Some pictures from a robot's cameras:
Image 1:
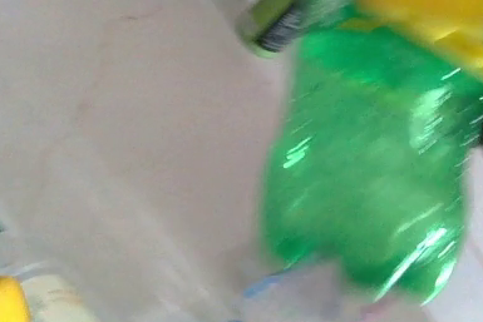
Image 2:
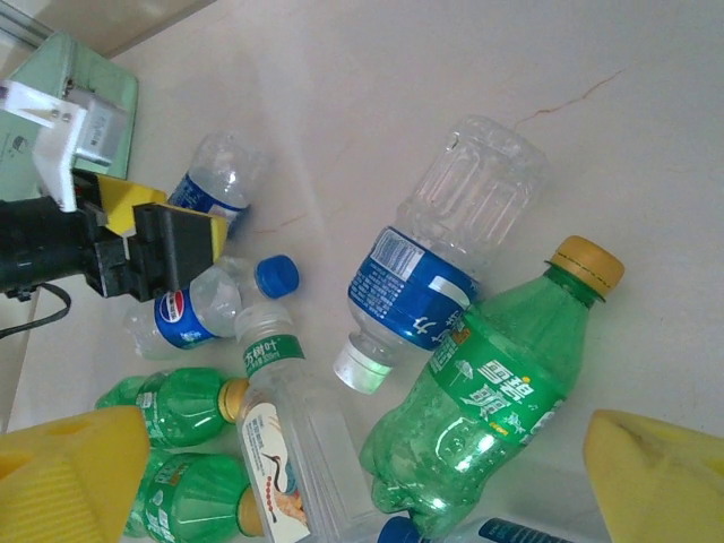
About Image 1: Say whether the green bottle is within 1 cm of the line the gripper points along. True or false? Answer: False
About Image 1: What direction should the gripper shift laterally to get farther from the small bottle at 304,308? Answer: Left
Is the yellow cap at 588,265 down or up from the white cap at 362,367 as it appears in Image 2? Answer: Up
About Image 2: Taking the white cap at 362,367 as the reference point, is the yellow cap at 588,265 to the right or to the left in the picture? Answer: Right
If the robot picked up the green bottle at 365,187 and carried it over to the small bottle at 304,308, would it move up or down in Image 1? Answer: Down
